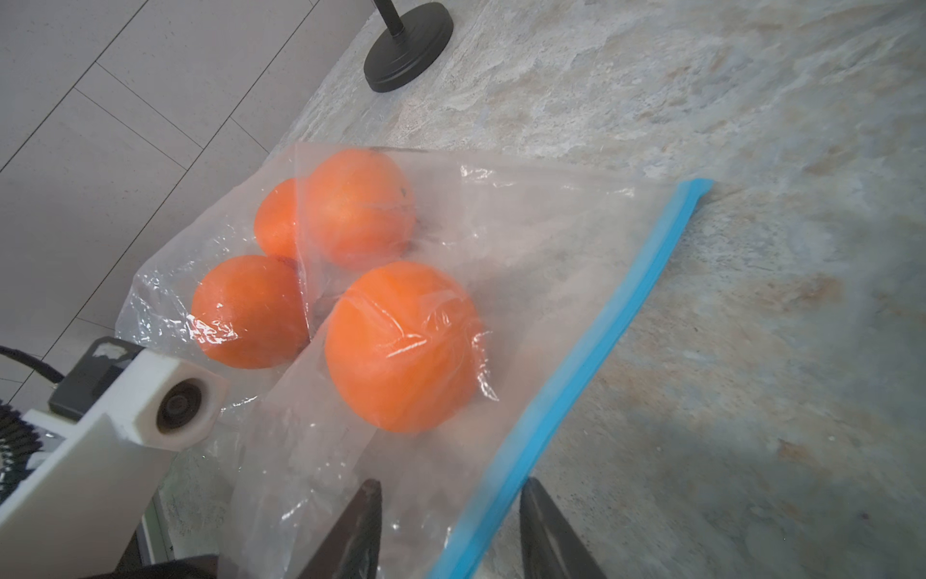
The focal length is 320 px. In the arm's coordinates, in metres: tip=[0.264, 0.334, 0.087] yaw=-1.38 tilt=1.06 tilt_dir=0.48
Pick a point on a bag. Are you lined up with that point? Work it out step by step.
Bag: pixel (499, 292)
Where the gripper would land, going straight down: (470, 492)
Error right in the image: about -0.003 m
Error up in the image: about 0.105 m
Image right, in the arm's axes = (cos(yaw), sin(yaw)) = (cos(-1.38), sin(-1.38)) = (0.190, -0.982)
Image up, in the arm's axes = (-sin(yaw), cos(yaw)) = (0.982, 0.190)
Move = error right * image right + error up * image up = -0.003 * (0.190, -0.982) + 0.105 * (0.982, 0.190) = (0.103, 0.023) m
Target = tip + move = (0.264, 0.334) + (0.103, 0.023) = (0.367, 0.357) m
Length of the move = sqrt(0.103^2 + 0.023^2) = 0.106 m
Lined up (within 0.02 m)? 0.106 >= 0.02, so no
